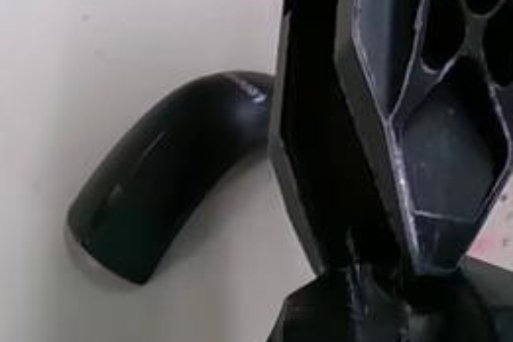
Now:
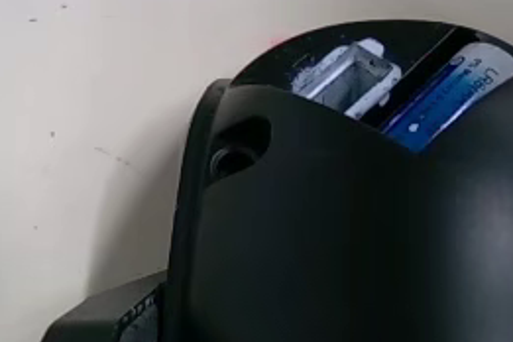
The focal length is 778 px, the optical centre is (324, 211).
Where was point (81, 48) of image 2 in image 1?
out of view
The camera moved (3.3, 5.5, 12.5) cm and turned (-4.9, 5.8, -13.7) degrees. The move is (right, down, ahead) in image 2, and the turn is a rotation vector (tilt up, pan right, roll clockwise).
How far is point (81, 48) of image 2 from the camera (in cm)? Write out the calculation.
Same point in image 1: out of view, so can't triangulate
Depth ~ 13.2 cm
